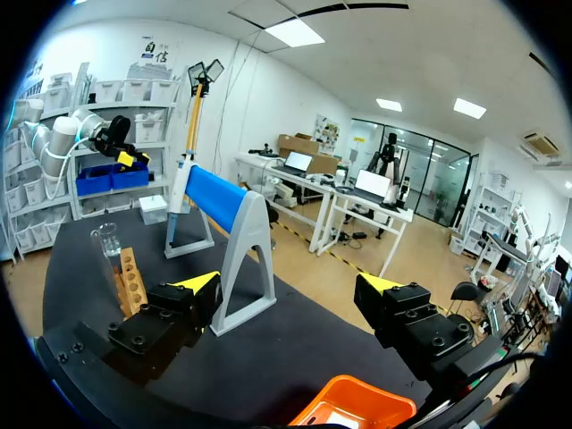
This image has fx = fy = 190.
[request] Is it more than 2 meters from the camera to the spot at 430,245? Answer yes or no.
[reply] yes
